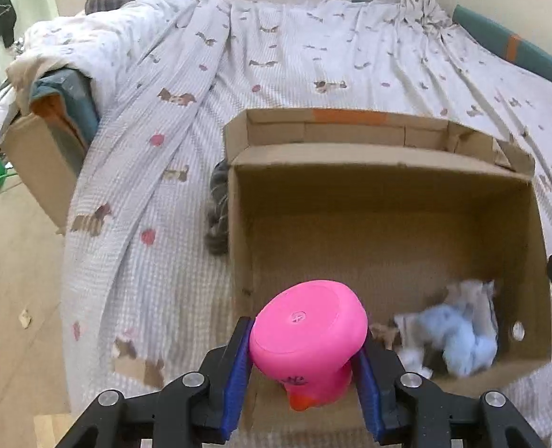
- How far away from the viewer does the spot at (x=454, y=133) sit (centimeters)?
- 34.4 cm.
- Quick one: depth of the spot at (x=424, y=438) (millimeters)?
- I'd estimate 48 mm.
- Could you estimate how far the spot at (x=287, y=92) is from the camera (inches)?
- It's 22.4 in away.
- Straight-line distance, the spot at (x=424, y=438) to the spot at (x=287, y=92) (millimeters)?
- The distance is about 614 mm.
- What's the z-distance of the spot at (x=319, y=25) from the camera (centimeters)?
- 86.0 cm from the camera.
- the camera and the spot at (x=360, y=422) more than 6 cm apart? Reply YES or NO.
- YES
